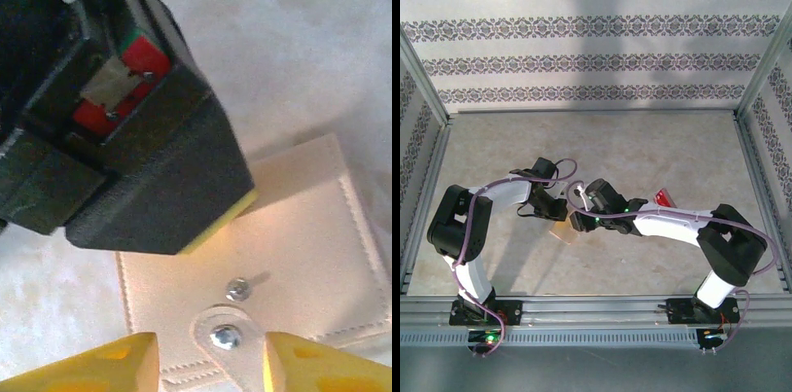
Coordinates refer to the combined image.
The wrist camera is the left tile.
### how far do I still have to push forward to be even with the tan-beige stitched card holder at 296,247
~2.7 inches

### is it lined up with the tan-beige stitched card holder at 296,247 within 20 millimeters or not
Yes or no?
no

